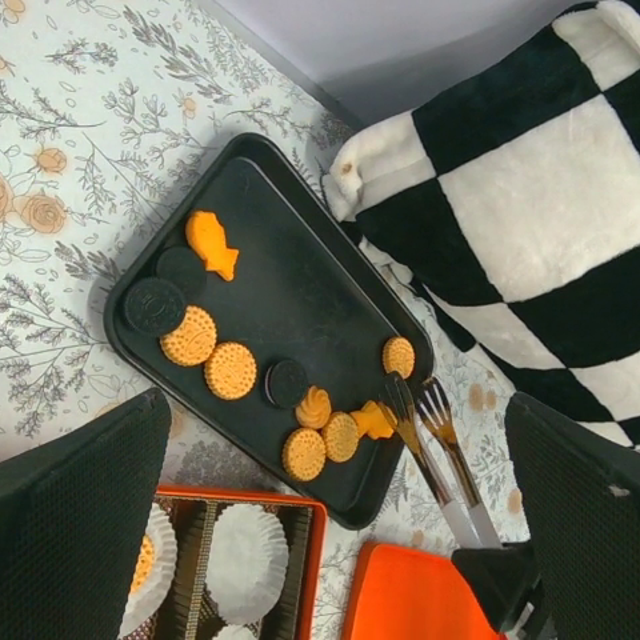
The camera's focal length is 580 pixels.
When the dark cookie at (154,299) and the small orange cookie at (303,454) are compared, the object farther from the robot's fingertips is the small orange cookie.
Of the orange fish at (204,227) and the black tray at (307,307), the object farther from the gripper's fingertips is the black tray.
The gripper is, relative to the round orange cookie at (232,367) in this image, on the right.
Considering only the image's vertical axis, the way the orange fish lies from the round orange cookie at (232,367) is up.
